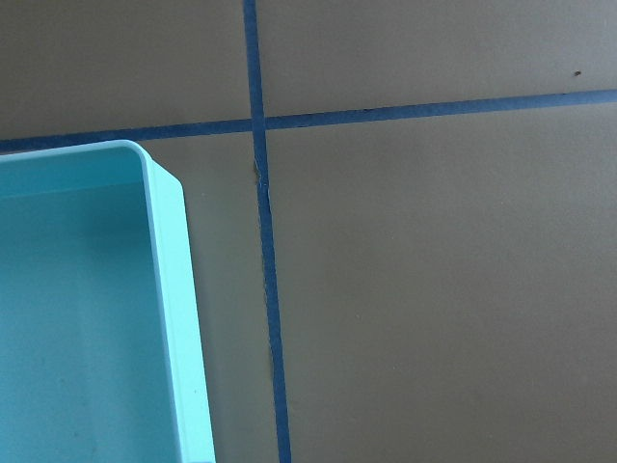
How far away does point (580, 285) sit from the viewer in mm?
366

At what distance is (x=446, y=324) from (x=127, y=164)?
0.272 m

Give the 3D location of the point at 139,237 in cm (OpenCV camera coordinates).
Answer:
(-13.7, 0.6, 35.9)

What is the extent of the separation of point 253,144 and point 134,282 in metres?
0.147

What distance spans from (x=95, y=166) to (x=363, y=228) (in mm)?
202

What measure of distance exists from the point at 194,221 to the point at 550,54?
0.322 meters

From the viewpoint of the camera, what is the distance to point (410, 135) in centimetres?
36.4

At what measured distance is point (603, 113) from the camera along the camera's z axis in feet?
1.198

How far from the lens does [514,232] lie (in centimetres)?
36.5

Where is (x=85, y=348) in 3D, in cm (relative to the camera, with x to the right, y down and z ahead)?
(-18.1, 9.6, 35.9)

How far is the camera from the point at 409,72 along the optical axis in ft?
1.192

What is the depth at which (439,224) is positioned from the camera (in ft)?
1.195

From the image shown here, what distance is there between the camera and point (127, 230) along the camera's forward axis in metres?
0.359

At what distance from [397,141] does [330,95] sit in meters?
0.066

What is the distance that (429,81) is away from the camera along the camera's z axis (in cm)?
36.4

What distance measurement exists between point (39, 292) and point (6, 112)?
14.9 cm

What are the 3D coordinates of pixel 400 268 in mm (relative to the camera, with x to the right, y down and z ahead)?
(74, 32, 364)

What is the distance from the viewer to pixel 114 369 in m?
0.359
